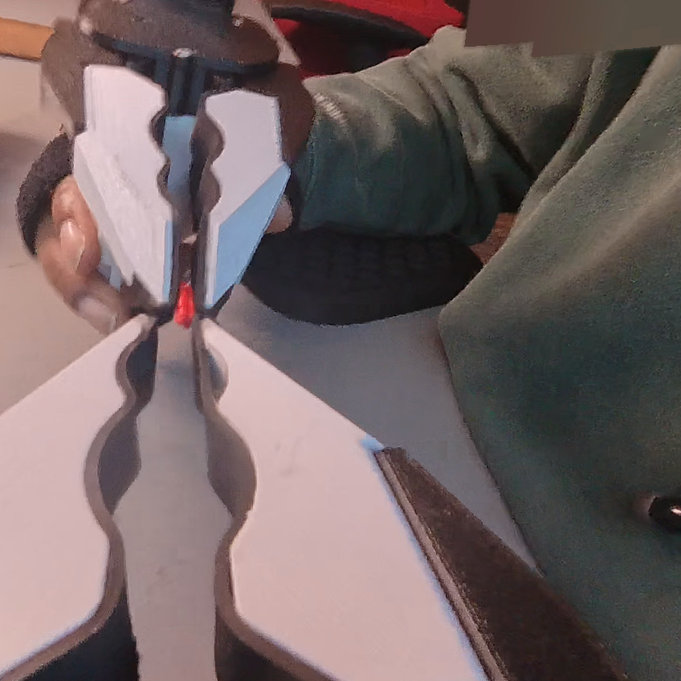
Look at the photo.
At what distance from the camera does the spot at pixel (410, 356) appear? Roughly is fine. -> 39 centimetres, roughly.
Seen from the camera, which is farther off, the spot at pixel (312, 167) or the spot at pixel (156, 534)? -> The spot at pixel (312, 167) is the farther one.
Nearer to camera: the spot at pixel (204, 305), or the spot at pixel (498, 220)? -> The spot at pixel (204, 305), I think.
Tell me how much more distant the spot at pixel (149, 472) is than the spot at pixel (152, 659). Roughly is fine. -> 6 centimetres, approximately.
